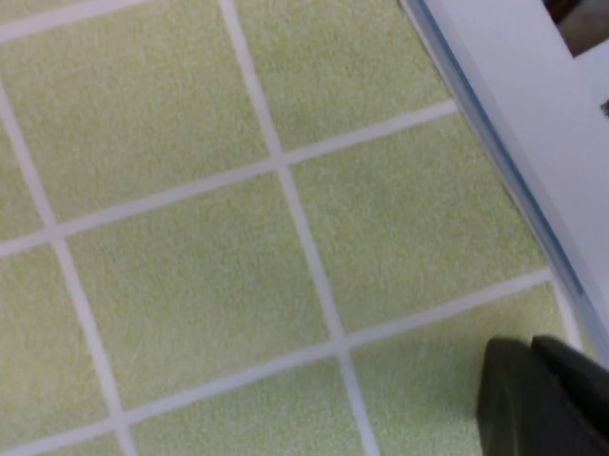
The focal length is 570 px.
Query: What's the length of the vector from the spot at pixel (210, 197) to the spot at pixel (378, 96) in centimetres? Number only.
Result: 4.2
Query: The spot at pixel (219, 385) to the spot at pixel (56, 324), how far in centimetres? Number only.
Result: 3.6
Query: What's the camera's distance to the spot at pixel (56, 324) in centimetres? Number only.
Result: 12.1
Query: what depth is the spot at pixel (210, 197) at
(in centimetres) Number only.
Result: 12.1
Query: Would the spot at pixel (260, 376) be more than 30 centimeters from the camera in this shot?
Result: No
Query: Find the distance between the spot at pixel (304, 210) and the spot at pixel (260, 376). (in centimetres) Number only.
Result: 3.7
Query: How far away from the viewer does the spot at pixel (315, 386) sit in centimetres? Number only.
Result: 12.4
